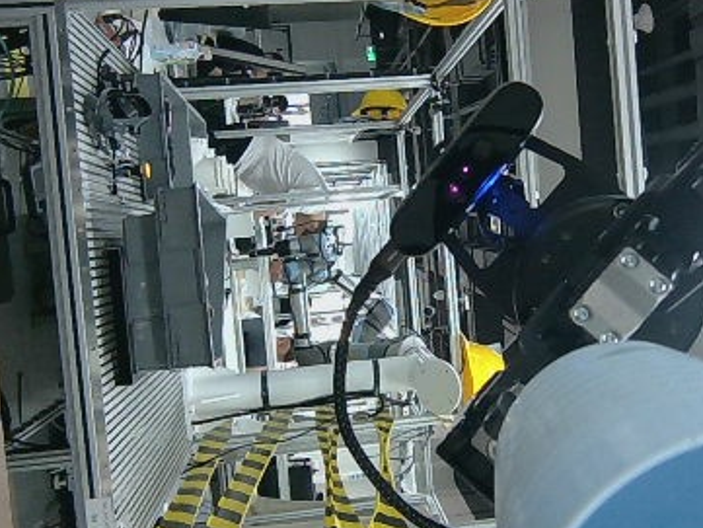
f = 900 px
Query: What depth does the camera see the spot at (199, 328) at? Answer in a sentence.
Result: Relative to the camera, the spot at (199, 328) sits at a depth of 201.8 centimetres.
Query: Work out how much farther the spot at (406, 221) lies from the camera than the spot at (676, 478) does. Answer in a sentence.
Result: Along the optical axis, the spot at (406, 221) is offset behind the spot at (676, 478) by 16.2 centimetres.
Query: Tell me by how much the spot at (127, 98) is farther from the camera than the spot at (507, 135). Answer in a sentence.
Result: The depth of the spot at (127, 98) exceeds that of the spot at (507, 135) by 179.7 centimetres.
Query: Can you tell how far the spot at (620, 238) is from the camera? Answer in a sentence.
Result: In this image, the depth of the spot at (620, 238) is roughly 28.1 centimetres.
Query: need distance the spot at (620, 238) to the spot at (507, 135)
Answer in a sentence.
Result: The direct distance between the spot at (620, 238) and the spot at (507, 135) works out to 8.6 centimetres.
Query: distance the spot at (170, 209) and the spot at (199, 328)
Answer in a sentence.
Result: The real-world distance between the spot at (170, 209) and the spot at (199, 328) is approximately 27.1 centimetres.
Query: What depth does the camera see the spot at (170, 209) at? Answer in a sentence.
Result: The spot at (170, 209) lies at roughly 204.3 centimetres from the camera.
